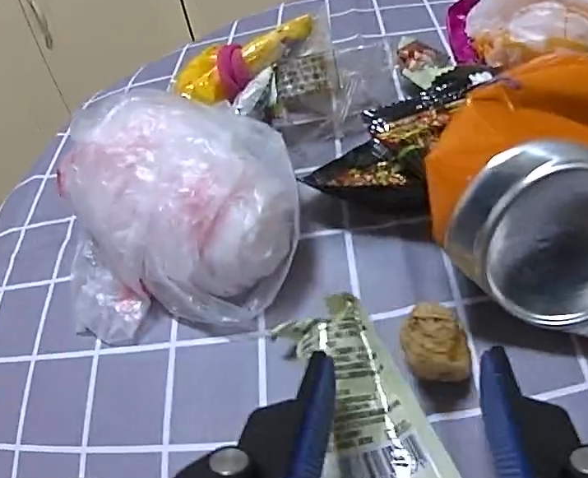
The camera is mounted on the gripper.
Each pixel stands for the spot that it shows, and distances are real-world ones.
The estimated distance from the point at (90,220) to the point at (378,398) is 0.126 meters.
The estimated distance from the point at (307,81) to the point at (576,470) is 0.189 meters.
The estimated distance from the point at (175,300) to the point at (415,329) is 0.085 meters.
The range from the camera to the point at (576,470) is 0.067 meters.
